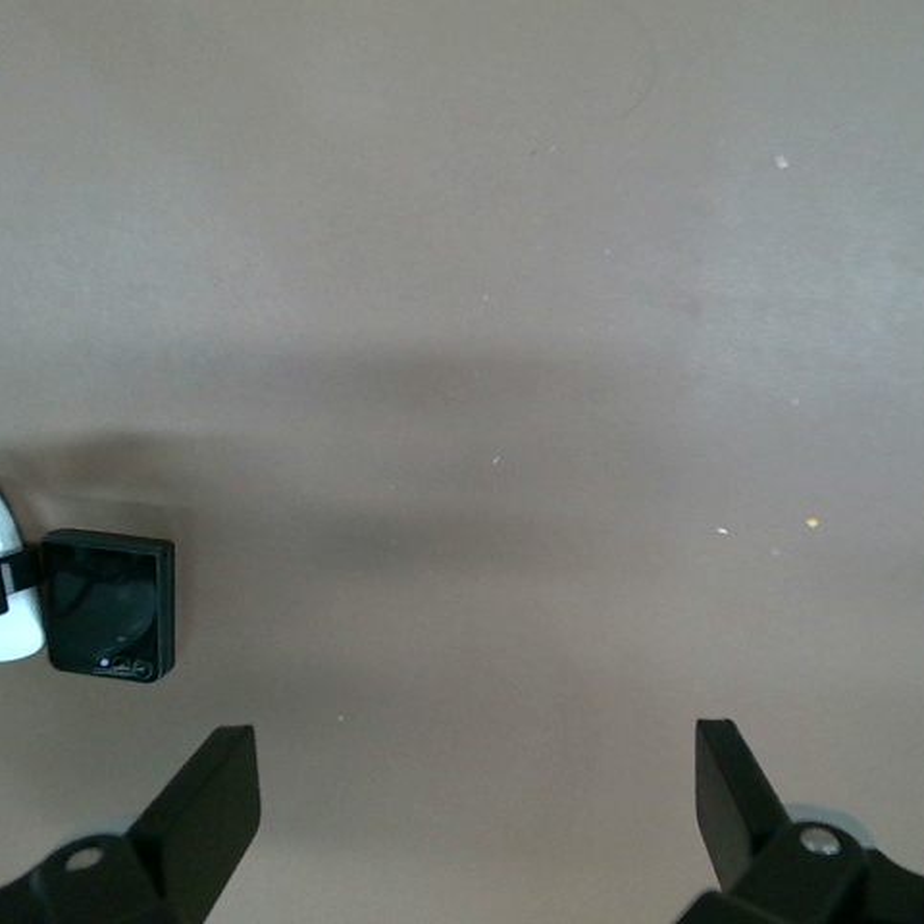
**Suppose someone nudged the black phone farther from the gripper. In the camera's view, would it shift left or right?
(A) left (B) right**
(A)

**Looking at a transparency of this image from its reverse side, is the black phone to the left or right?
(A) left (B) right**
(B)

